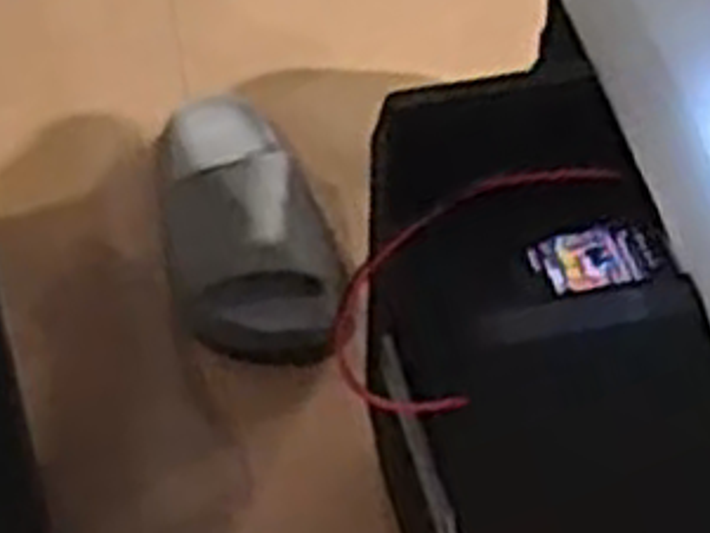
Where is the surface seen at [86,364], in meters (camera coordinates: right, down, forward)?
(-0.191, 0.069, 1.117)

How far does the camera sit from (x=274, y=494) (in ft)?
3.380

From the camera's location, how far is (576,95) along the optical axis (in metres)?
0.852

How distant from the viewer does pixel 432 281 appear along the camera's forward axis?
0.905m

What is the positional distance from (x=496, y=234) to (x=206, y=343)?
0.314 meters

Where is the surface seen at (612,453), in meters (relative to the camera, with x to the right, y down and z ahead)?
(0.149, 0.109, 0.931)

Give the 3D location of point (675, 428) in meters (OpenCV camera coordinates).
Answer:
(0.184, 0.094, 0.930)

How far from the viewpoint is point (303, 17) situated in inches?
56.52

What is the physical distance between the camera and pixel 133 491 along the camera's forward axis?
41.44 inches

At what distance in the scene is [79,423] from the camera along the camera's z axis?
109.1 centimetres

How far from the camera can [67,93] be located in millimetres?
1351

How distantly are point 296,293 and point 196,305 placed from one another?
7.5 cm

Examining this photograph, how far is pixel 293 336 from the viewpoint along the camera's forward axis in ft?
3.594

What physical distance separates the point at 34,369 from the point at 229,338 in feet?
0.466

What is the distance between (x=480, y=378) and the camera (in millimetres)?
908
